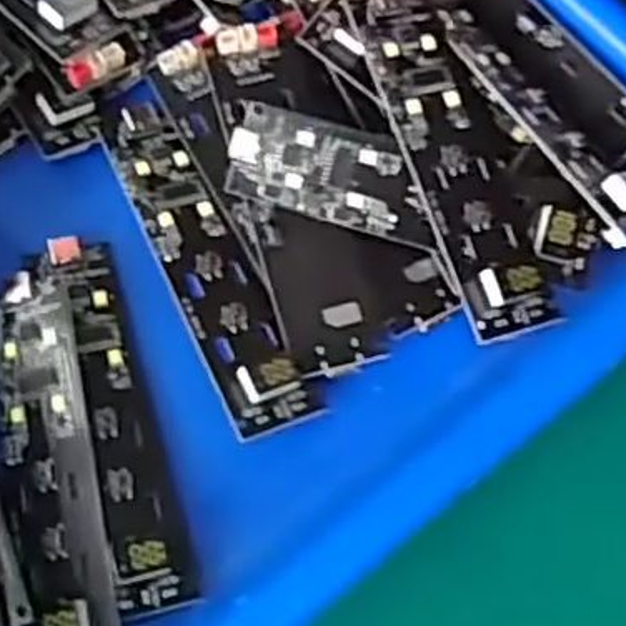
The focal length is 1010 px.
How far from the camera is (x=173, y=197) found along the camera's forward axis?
0.256 meters

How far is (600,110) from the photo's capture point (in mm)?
265

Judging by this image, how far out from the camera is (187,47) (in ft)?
0.858

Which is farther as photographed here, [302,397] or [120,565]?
[302,397]

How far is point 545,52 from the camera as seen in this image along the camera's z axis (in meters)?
0.269

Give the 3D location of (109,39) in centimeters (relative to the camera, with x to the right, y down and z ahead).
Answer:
(-5.2, -7.0, 25.5)

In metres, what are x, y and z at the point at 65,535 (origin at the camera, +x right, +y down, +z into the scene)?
(-0.055, 0.049, 0.223)

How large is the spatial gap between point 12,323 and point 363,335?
85 mm

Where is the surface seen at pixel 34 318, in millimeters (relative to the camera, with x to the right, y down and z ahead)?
(-66, 1, 236)

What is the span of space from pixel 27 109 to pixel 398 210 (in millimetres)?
98

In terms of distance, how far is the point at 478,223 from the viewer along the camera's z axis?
9.64 inches

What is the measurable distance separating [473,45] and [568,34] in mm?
24

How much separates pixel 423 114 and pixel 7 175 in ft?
0.352

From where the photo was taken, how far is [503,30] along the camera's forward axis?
0.892ft

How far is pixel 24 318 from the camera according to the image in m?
0.237

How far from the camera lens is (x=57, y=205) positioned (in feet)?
0.840

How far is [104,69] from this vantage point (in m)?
0.254

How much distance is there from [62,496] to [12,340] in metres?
0.040

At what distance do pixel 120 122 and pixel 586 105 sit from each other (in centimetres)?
12.0

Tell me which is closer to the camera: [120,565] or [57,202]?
[120,565]
